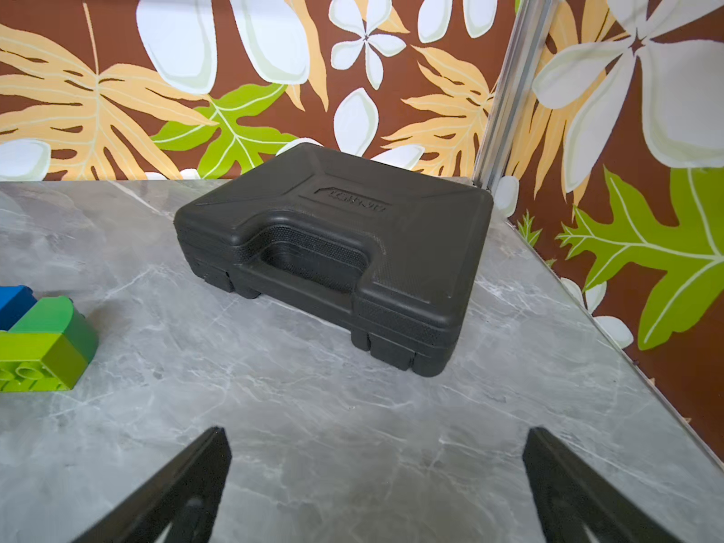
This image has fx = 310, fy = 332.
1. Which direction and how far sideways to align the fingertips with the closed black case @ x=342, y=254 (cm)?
2.7 cm left
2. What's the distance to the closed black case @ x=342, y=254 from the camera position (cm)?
23.1 cm
